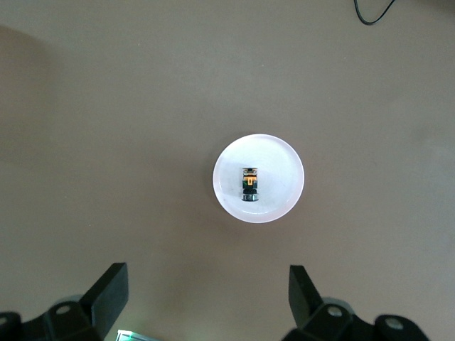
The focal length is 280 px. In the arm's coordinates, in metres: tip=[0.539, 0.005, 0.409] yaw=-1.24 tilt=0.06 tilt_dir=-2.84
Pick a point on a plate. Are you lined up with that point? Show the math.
Plate: at (263, 152)
Going straight down, the gripper lands at: (222, 166)
Offset right in the picture ≈ 0.085 m
Offset up in the picture ≈ 0.028 m
Picture right, in the arm's axes = (cos(yaw), sin(yaw)) = (cos(-1.24), sin(-1.24)) = (0.325, -0.946)
Picture up, in the arm's axes = (-sin(yaw), cos(yaw)) = (0.946, 0.325)
Move = offset right × picture right + offset up × picture up = 0.085 × (0.325, -0.946) + 0.028 × (0.946, 0.325) = (0.054, -0.071) m
Target = tip + move = (0.539, 0.005) + (0.054, -0.071) = (0.593, -0.066) m
Length of the move = √(0.054² + (-0.071)²) = 0.089 m
Lined up (within 0.02 m)? 0.089 ≥ 0.02, so no
